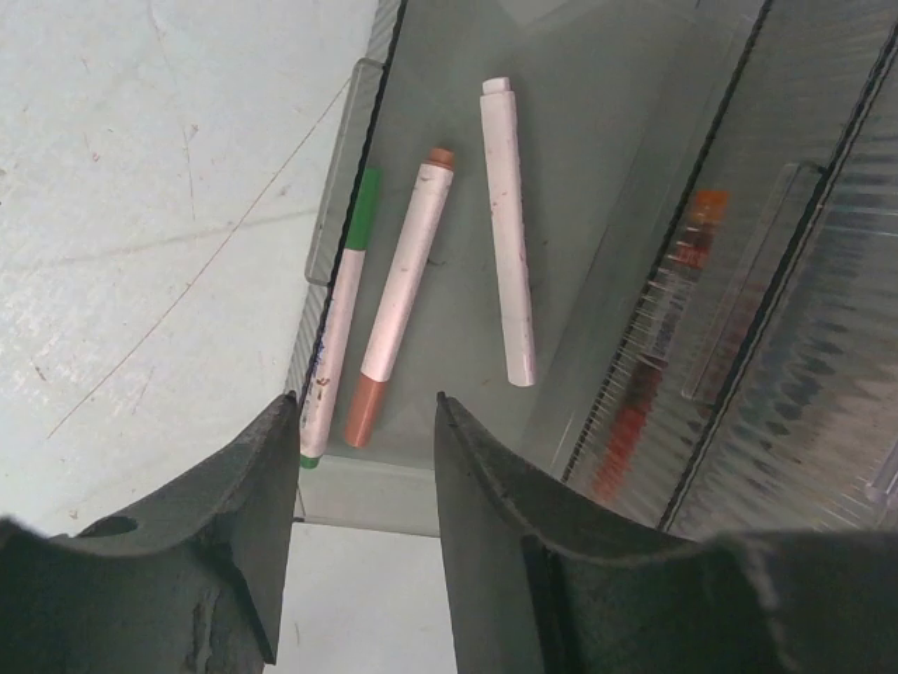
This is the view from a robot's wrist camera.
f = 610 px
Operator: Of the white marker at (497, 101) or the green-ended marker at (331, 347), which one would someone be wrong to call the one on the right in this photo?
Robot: the green-ended marker
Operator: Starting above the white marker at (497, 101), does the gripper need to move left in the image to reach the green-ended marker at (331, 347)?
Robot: yes
